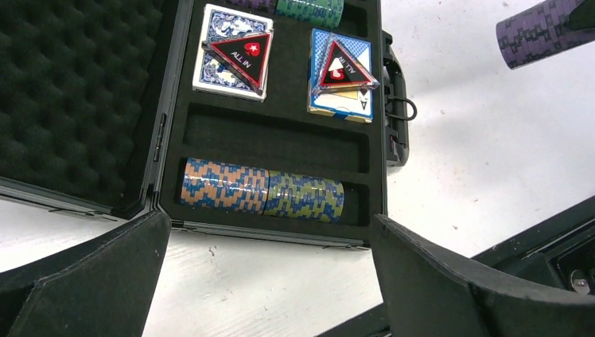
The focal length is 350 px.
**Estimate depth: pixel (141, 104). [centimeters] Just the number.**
28.9

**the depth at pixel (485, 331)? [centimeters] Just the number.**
6.5

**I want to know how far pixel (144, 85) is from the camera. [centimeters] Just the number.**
29.2

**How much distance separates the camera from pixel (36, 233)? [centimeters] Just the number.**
27.2

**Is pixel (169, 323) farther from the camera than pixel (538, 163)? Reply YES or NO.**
NO

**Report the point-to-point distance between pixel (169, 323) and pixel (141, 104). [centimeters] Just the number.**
18.9

